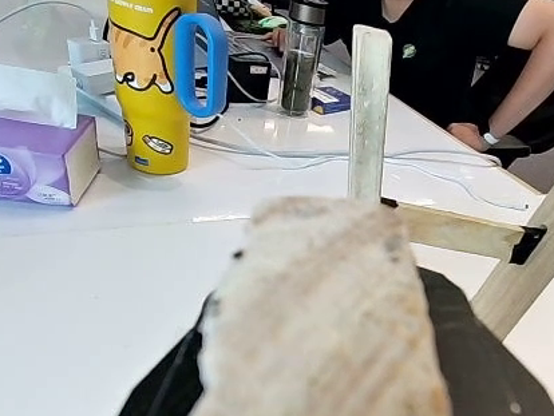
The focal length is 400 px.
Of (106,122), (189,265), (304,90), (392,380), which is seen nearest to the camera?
(392,380)

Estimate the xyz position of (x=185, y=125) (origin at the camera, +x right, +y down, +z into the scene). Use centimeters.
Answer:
(-10.2, -9.3, 49.3)

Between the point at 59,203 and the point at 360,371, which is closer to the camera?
the point at 360,371

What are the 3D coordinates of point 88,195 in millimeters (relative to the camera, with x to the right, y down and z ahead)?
(-191, -10, 454)

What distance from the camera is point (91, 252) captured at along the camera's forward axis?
1.249 ft

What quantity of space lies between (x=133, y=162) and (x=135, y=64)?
4.59 inches

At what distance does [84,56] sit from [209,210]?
1.021ft

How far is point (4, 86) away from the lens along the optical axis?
411mm

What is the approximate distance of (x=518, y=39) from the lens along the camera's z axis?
2.708 ft

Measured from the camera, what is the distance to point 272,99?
2.613 ft

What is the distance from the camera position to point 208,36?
409mm

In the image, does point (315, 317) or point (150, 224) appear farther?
point (150, 224)

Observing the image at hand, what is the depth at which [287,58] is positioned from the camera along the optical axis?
73.3 cm

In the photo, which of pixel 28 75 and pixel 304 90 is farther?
pixel 304 90

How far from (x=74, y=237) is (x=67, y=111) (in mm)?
124

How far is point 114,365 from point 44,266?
0.121 m

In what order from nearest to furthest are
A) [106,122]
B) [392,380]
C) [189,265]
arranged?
[392,380], [189,265], [106,122]

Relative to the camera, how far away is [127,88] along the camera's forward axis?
45.8cm

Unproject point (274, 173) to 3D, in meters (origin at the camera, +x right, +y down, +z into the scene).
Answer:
(-0.001, -0.046, 0.558)

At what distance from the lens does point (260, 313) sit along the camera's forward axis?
69mm

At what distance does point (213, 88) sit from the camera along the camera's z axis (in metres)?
0.432

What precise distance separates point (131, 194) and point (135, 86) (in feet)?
0.366

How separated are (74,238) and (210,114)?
0.179 m
